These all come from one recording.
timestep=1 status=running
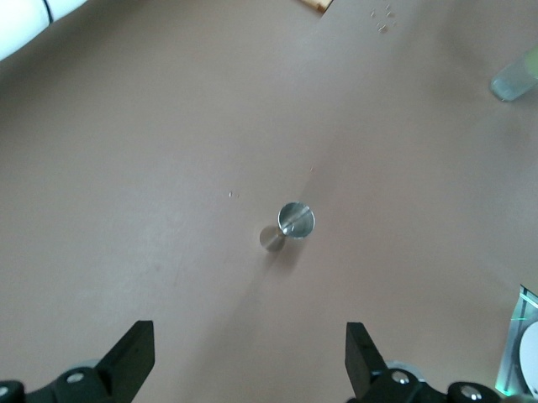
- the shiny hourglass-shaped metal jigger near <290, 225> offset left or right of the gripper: 3.3 cm right
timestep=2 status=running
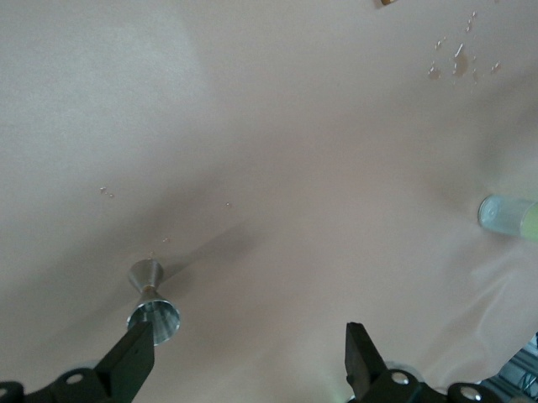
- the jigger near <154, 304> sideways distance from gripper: 10.3 cm left
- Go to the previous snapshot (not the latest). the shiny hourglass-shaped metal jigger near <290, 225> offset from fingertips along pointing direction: 24.3 cm
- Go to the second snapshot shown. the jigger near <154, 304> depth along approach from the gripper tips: 14.2 cm
